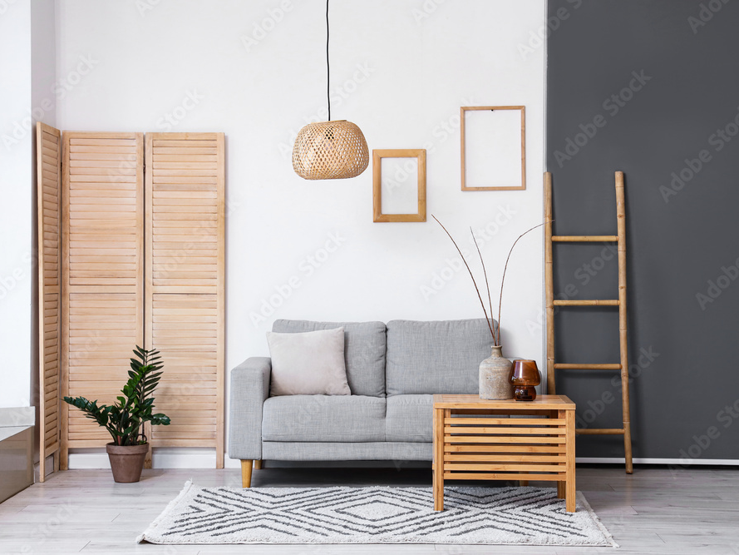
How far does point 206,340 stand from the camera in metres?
3.99

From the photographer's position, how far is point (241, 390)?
11.3ft

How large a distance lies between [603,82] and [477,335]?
5.56 feet

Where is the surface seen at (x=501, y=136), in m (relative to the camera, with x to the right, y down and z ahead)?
(0.80, -0.85, 4.08)

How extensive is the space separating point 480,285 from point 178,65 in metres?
2.27

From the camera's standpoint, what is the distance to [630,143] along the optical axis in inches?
158

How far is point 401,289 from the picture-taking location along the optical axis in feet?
13.5

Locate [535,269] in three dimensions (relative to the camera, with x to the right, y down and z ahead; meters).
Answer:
(1.01, -0.05, 4.08)

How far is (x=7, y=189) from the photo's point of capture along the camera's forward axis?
3.70 meters

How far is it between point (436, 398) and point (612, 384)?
1.34 metres

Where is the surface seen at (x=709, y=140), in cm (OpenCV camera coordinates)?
(201, -81, 397)

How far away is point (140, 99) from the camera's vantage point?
410 centimetres

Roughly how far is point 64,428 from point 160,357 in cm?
68

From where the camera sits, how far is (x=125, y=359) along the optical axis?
396cm

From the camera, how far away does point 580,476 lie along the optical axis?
378 centimetres

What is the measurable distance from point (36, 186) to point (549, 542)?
320cm

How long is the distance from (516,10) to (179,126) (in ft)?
7.07

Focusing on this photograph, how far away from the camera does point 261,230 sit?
411 cm
